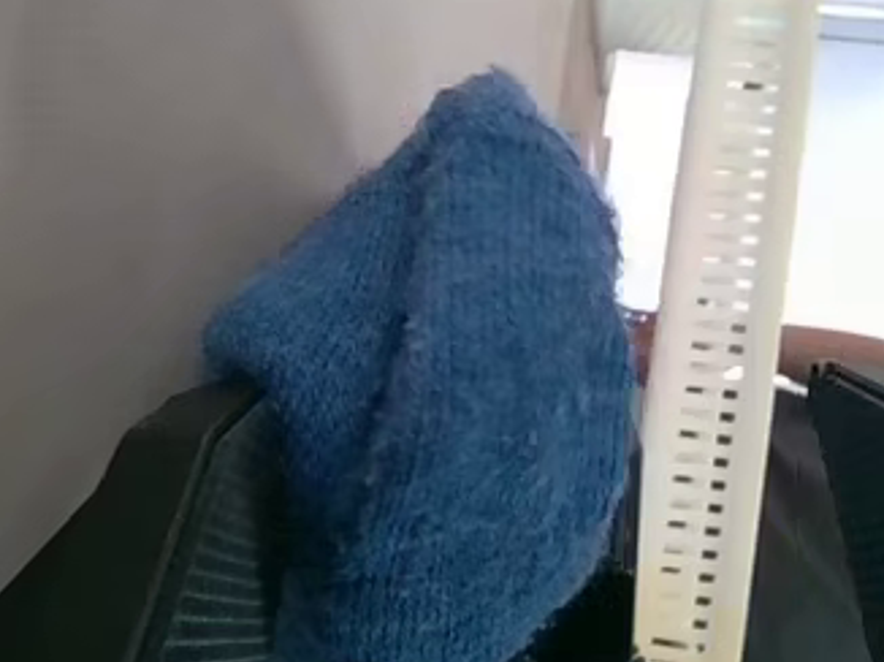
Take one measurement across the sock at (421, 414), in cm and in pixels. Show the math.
Actual span ≈ 4.4 cm
Edge pixels: (272, 261), (584, 581)
Span in the image = √((584 − 272)² + (581 − 261)²) = 447 px
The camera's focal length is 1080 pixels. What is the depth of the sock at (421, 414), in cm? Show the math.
Depth = focal length × actual span ÷ span in the image = 1080 × 4.4 ÷ 447 = 10.6 cm
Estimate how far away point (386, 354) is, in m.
0.10
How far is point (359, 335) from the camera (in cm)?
10.1
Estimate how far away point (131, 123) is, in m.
0.09
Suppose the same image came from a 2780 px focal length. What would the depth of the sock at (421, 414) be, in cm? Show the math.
Depth = focal length × actual span ÷ span in the image = 2780 × 4.4 ÷ 447 = 27.4 cm
